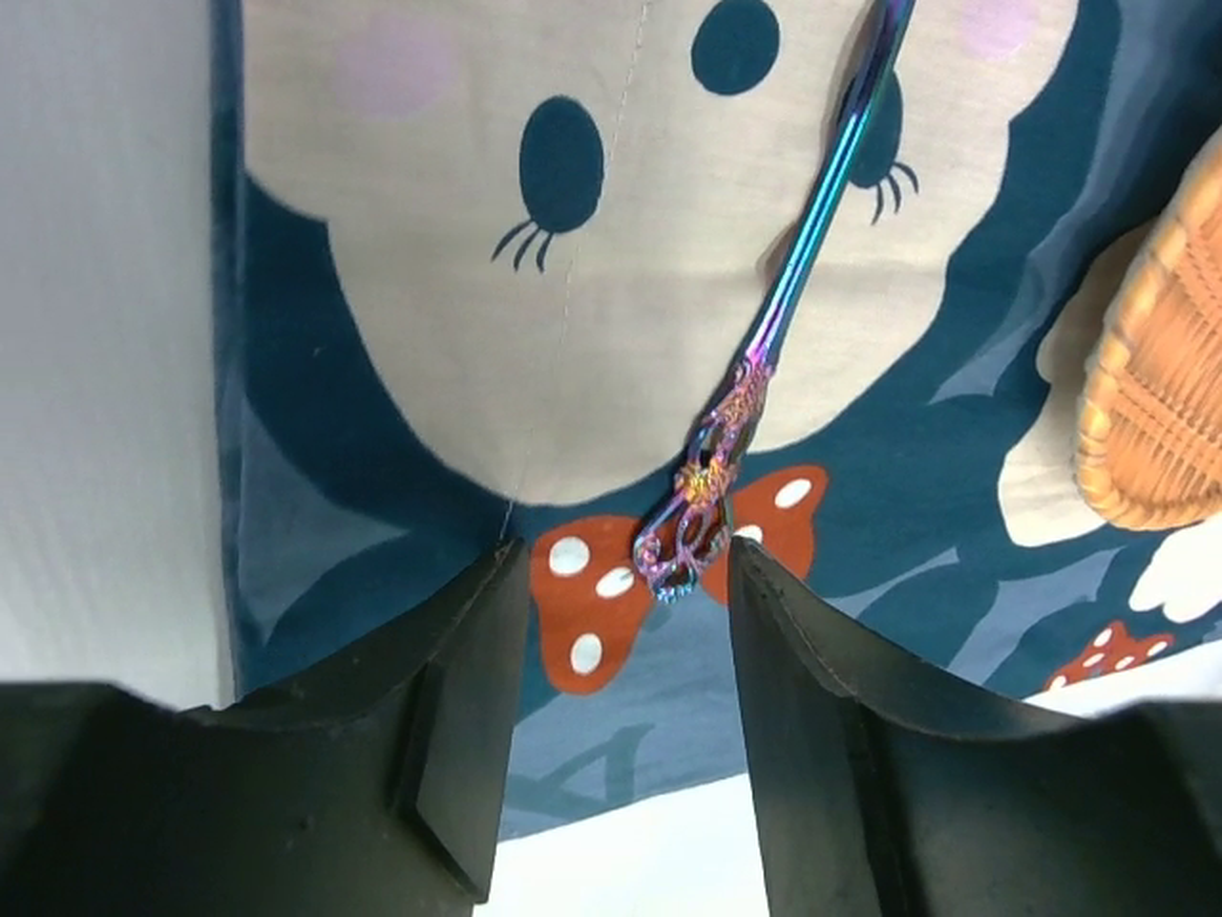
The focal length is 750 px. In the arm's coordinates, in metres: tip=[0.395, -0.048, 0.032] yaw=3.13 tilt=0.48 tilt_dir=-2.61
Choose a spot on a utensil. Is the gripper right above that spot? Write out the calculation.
Utensil: at (802, 268)
Spot straight below the gripper: (606, 525)
Gap right in the picture ≈ 0.037 m
Gap up in the picture ≈ 0.051 m
Picture right, in the arm's axes = (cos(yaw), sin(yaw)) = (cos(3.13), sin(3.13)) = (-1.000, 0.012)
Picture up, in the arm's axes = (-sin(yaw), cos(yaw)) = (-0.012, -1.000)
Move = gap right * picture right + gap up * picture up = 0.037 * (-1.000, 0.012) + 0.051 * (-0.012, -1.000) = (-0.038, -0.051) m
New position = tip + move = (0.395, -0.048) + (-0.038, -0.051) = (0.357, -0.099) m
Distance to move = sqrt((-0.038)^2 + (-0.051)^2) = 0.064 m
Lined up (within 0.02 m)? 0.064 >= 0.02, so no
